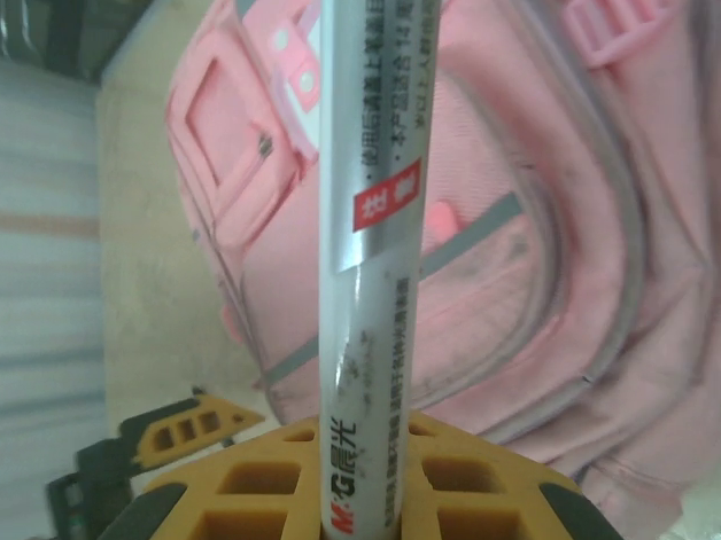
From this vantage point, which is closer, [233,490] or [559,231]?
[233,490]

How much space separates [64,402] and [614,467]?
82.0cm

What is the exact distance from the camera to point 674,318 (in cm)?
16.6

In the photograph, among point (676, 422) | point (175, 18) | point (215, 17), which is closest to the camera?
point (676, 422)

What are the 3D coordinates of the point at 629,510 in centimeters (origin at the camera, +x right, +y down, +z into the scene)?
(10.6, 9.5, 17.7)

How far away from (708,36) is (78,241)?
0.874 m

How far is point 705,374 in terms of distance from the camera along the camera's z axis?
0.538ft

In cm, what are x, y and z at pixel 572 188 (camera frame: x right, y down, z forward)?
(8.4, -3.2, 17.9)

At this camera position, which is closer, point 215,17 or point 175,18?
point 215,17

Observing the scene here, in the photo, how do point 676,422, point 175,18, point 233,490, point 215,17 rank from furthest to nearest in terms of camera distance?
point 175,18 → point 215,17 → point 676,422 → point 233,490

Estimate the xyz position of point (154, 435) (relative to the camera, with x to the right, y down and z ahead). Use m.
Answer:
(-0.102, 0.082, 0.223)

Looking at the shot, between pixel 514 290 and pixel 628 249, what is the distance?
45 millimetres

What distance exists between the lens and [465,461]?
71 millimetres

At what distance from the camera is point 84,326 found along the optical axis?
76.9 centimetres

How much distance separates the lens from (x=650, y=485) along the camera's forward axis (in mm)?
176

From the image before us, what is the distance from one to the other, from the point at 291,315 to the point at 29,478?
0.679 meters

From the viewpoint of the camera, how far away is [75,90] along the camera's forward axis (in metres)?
0.810

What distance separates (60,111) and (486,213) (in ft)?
2.884

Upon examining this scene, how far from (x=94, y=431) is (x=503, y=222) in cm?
82.2

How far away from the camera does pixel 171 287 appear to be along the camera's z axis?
57.0cm

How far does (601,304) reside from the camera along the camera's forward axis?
17.6cm

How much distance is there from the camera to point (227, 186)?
13.68 inches

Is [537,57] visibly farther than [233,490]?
Yes
